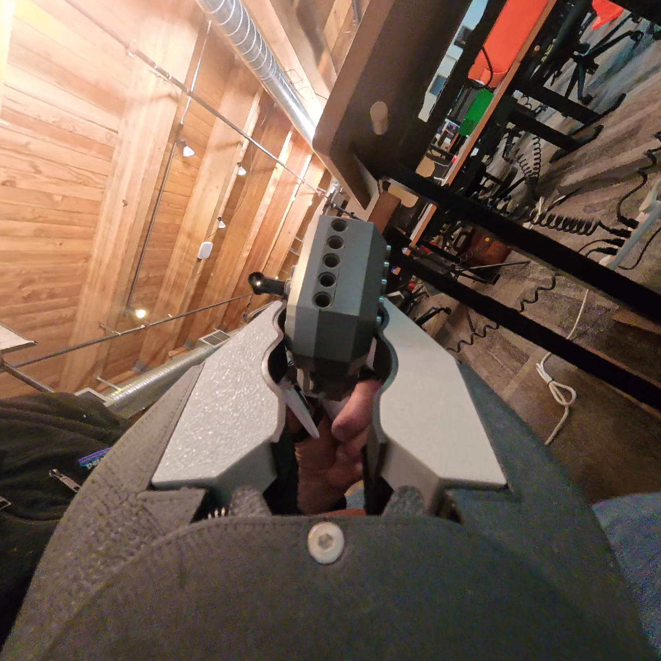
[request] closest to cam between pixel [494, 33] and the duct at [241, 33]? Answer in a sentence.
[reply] Looking at pixel [494, 33] and the duct at [241, 33], what sits nearer the lens is pixel [494, 33].
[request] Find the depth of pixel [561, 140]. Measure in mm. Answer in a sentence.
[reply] The z-distance from the camera to pixel [561, 140] is 2184 millimetres.
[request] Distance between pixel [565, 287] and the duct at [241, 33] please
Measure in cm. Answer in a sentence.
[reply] Pixel [565, 287] and the duct at [241, 33] sit about 298.3 centimetres from each other.
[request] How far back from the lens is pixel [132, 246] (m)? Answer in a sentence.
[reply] Pixel [132, 246] appears at a camera distance of 3.137 metres.
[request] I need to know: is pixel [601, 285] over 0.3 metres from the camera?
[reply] yes
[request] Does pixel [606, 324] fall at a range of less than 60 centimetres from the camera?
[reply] no
